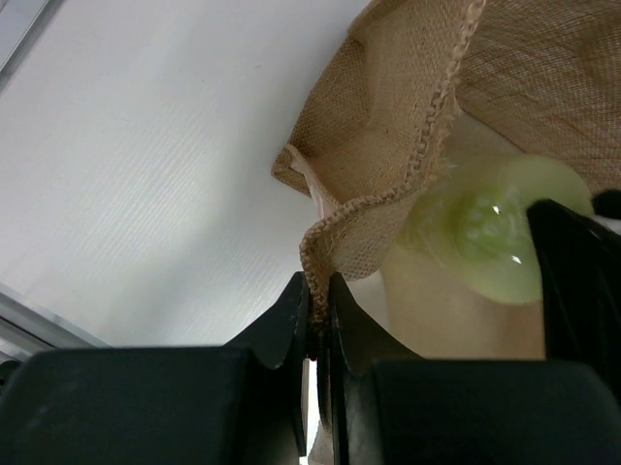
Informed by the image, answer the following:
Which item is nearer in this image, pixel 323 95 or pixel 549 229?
pixel 549 229

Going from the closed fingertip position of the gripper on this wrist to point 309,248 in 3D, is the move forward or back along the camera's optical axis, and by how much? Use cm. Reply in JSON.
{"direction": "back", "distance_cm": 3.3}

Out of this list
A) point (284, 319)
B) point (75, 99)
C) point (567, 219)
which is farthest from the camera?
point (75, 99)

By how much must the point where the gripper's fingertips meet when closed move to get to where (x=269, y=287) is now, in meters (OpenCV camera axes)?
(-0.041, 0.028, 0.183)

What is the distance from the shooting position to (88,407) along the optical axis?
0.100 ft

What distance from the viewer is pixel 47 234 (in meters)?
0.300

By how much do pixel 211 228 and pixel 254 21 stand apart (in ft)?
0.553

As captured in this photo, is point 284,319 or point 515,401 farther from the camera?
point 284,319

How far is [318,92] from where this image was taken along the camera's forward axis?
0.300 m

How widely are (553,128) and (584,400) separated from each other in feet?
1.057

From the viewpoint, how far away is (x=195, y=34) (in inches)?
11.49

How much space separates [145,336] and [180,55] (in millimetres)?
233

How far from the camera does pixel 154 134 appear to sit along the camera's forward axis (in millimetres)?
299

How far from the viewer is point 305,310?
0.338 ft

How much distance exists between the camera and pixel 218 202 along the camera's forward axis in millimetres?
315

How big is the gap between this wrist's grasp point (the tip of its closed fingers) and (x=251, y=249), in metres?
0.184

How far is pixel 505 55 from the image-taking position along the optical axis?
274 millimetres

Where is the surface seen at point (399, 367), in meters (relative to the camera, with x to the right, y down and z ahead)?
(0.007, 0.012, 0.033)

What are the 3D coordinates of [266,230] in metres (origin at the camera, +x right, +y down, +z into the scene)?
(-0.042, -0.003, 0.323)

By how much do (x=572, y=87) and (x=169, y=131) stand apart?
0.996ft

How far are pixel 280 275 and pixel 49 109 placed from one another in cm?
22.3

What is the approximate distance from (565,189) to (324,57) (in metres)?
0.211

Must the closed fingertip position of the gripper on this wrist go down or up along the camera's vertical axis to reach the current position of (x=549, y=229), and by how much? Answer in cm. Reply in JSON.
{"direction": "up", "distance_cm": 2.1}

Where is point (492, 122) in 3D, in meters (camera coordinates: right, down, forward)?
(0.149, -0.093, 0.317)

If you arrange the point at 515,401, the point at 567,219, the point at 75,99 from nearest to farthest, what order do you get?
the point at 515,401 < the point at 567,219 < the point at 75,99

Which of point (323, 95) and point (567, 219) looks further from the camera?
point (323, 95)

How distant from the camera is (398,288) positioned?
1.026 ft
